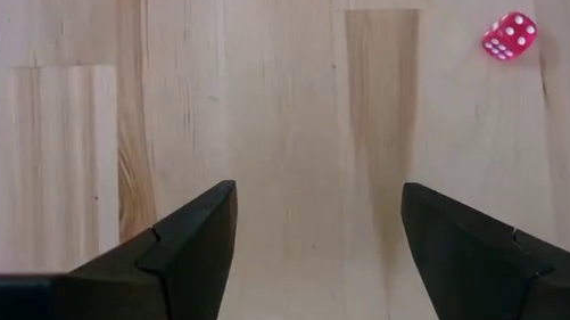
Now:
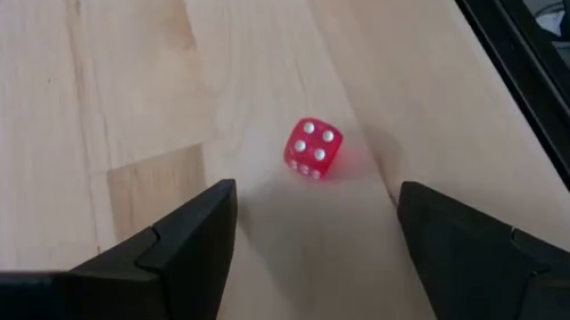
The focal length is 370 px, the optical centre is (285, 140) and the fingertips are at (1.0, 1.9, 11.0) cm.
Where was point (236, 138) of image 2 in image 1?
[447, 13]
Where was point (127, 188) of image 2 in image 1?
[360, 30]
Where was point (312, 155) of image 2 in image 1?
[515, 40]
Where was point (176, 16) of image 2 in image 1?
out of view
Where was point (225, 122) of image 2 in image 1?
out of view
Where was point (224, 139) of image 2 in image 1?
[438, 11]
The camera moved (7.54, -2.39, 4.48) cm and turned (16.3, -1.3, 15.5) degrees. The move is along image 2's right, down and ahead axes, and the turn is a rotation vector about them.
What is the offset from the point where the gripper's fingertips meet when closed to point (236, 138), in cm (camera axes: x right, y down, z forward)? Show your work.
Match in image 1: (447, 13)
Lens distortion: small
Without the rotation = (447, 13) rotated by (-16.3, 1.3, -15.5) degrees = (422, 84)
Disparity in x = 422 − 236 = 186 px
Pixels from centre = 422 − 285 = 137 px
Depth = (focal length × move right − pixels from centre × move ahead) ÷ disparity = (370 × 7.54 − 137 × 4.48) ÷ 186 = (2789.8 − 613.76) ÷ 186 = 2176.04 ÷ 186 = 11.7 cm
Right of the camera = (x − centre x) × depth ÷ focal length = (236 − 285) × 11.7 ÷ 370 = -1.5 cm
Down from the camera = (y − centre y) × depth ÷ focal length = (138 − 140) × 11.7 ÷ 370 = -0.1 cm
From the fingertips = (right, down, depth) − fingertips = (-1.5, -0.1, 11.7) − (1.0, 1.9, 11.0) = (-2.5, -2.0, 0.7) cm
Would closing now pinch that exact spot? maybe
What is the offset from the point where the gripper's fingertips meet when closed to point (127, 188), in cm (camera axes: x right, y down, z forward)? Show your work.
Match in image 1: (360, 30)
Lens distortion: small
Without the rotation = (360, 30) rotated by (-16.3, 1.3, -15.5) degrees = (348, 121)
Disparity in x = 348 − 127 = 221 px
Pixels from centre = 348 − 285 = 63 px
Depth = (focal length × move right − pixels from centre × move ahead) ÷ disparity = (370 × 7.54 − 63 × 4.48) ÷ 221 = (2789.8 − 282.24) ÷ 221 = 2507.56 ÷ 221 = 11.3 cm
Right of the camera = (x − centre x) × depth ÷ focal length = (127 − 285) × 11.3 ÷ 370 = -4.8 cm
Down from the camera = (y − centre y) × depth ÷ focal length = (188 − 140) × 11.3 ÷ 370 = 1.5 cm
From the fingertips = (right, down, depth) − fingertips = (-4.8, 1.5, 11.3) − (1.0, 1.9, 11.0) = (-5.8, -0.4, 0.3) cm
Would closing now pinch that exact spot? no
